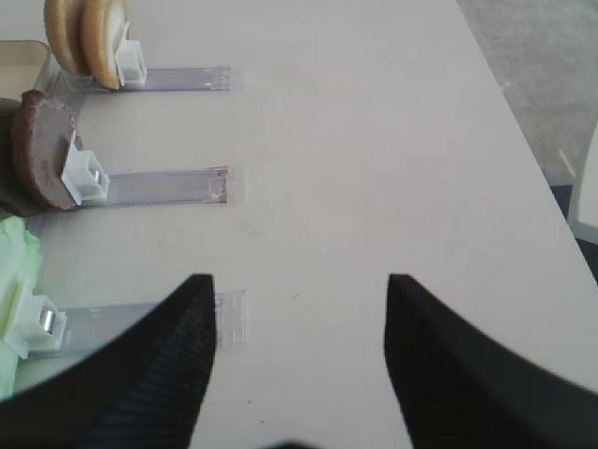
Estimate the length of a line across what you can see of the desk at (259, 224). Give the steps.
True span ≈ 40.0 cm
Edges: (44, 224), (565, 224)
Span in the image = 565 - 44 = 521 px
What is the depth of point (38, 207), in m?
0.289
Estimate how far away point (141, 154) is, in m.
0.380
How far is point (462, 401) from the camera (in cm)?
7.4
